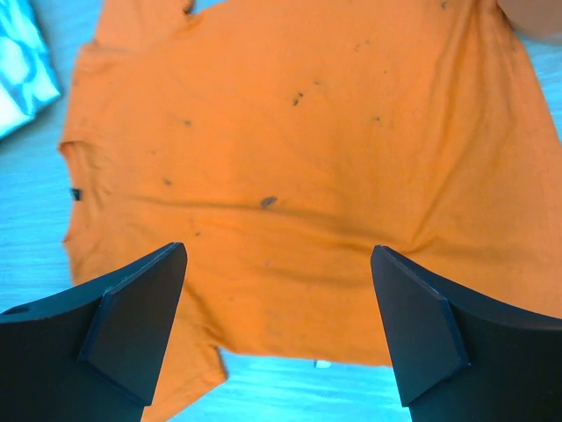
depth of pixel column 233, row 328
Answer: 39.5 centimetres.
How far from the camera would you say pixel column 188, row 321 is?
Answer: 41.9 centimetres.
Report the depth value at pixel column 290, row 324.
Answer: 36.9 centimetres.
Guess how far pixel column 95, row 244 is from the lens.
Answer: 49.3 centimetres.
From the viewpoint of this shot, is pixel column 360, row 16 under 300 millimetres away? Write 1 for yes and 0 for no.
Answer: 0
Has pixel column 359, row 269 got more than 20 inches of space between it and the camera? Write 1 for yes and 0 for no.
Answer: 0
